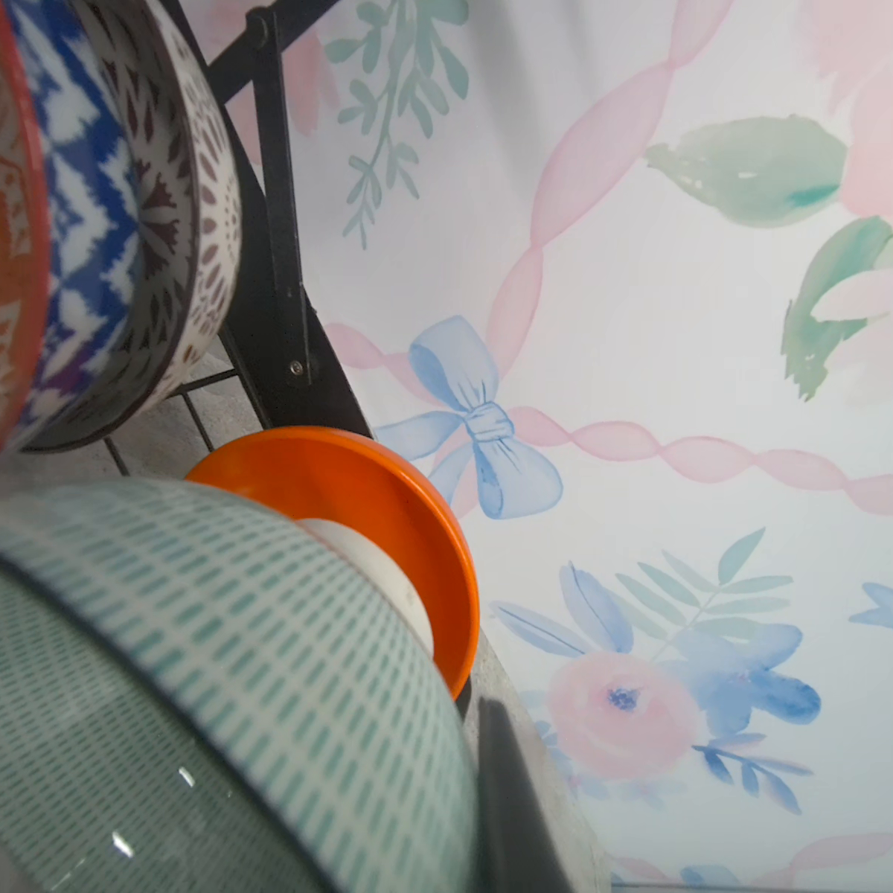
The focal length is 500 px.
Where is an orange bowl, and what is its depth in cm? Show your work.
Pixel: (315, 472)
Edge pixels: (253, 434), (479, 619)
Apparent span = sqrt((479 - 253)**2 + (619 - 434)**2) = 292 px
Physical span ~ 8.9 cm
Distance = focal length * physical span / apparent span = 500 * 8.9 / 292 = 15.2 cm
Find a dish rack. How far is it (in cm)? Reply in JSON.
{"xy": [289, 373], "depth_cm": 20.5}
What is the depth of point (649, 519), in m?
0.339
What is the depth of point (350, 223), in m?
0.300
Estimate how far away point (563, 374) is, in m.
0.311
